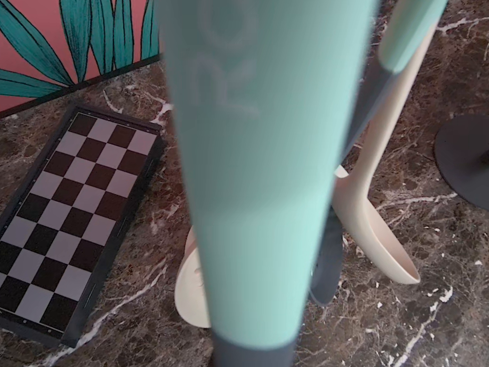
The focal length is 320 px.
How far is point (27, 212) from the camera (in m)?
0.353
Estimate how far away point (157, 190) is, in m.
0.406
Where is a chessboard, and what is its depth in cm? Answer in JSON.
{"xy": [29, 286], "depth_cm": 32.0}
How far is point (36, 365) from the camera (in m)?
0.324
